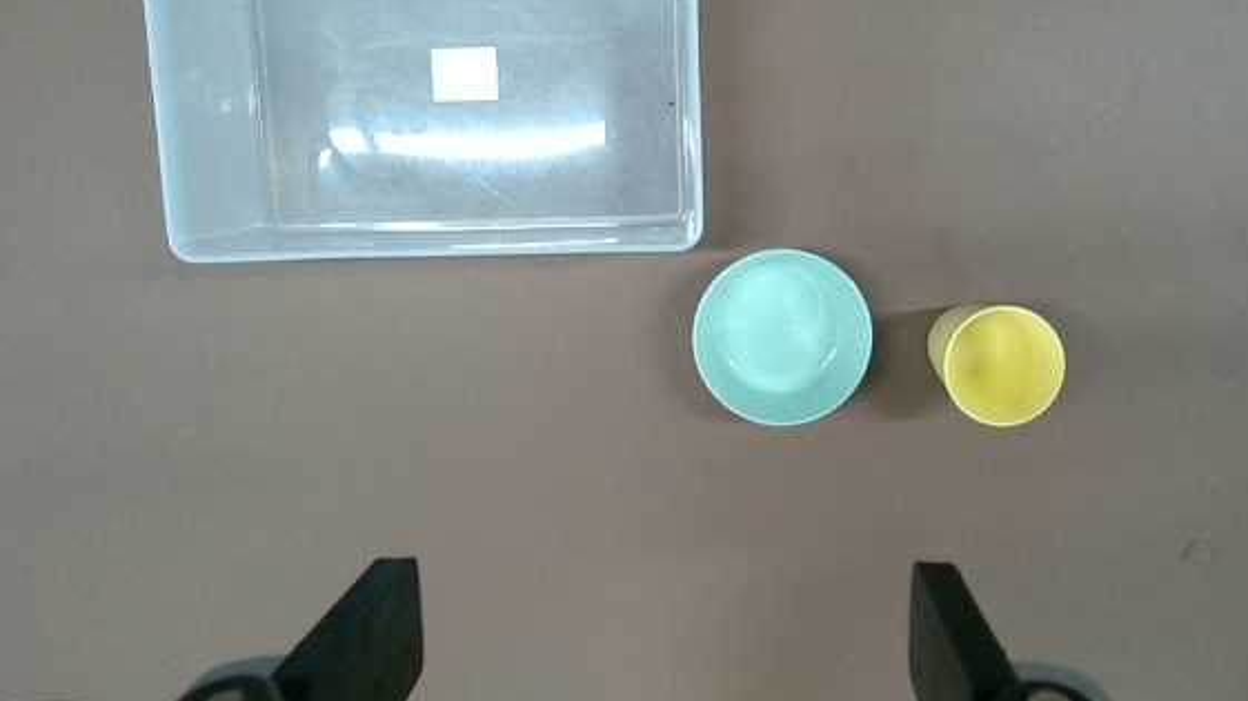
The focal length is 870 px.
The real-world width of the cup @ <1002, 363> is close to 8.1 centimetres.
